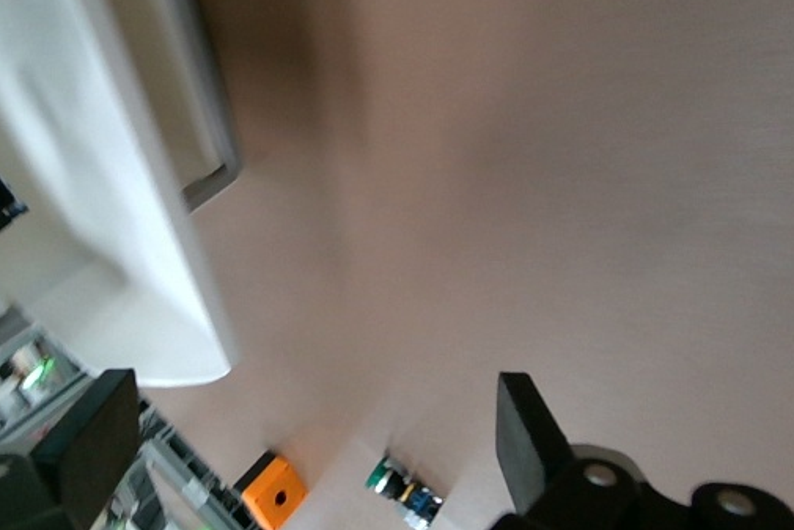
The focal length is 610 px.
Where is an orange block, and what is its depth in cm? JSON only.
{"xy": [272, 489], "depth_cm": 89.6}
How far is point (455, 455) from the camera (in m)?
0.55
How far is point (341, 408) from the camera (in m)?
0.67
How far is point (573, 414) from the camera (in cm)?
40.8
